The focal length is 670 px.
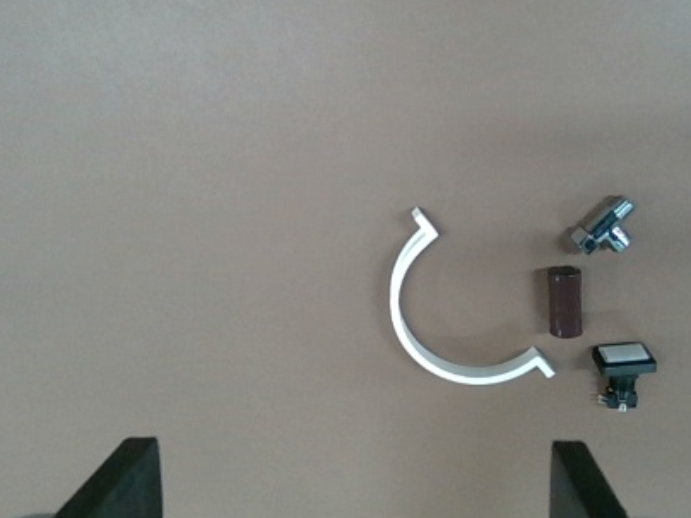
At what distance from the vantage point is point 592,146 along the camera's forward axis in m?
0.566

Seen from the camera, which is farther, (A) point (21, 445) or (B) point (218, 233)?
(A) point (21, 445)

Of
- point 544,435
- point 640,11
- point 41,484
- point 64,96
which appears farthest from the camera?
point 41,484

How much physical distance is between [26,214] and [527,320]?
1.533ft

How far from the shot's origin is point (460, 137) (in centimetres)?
57.1

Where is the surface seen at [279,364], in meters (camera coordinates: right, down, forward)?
(-0.061, 0.100, 0.641)

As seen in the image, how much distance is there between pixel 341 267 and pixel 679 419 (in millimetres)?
365

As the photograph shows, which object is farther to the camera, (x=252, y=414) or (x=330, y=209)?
(x=252, y=414)

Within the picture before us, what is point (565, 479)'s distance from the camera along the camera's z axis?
0.466 ft

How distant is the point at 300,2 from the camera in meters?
0.549

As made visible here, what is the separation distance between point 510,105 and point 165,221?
324mm

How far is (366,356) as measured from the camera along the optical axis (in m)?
0.633

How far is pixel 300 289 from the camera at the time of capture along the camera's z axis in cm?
61.9

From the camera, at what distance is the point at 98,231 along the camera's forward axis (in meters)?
0.616

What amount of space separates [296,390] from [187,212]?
0.197 meters

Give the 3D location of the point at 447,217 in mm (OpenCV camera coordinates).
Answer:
(92, -37, 592)

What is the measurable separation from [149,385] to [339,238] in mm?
234

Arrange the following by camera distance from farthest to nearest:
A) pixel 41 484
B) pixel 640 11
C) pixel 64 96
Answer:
pixel 41 484 → pixel 64 96 → pixel 640 11

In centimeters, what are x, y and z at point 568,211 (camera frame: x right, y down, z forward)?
(20.2, -4.3, 58.3)

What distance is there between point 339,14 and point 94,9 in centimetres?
20.5

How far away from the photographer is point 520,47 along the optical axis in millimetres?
547

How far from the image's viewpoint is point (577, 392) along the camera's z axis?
63.0cm

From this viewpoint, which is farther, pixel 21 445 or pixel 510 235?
pixel 21 445
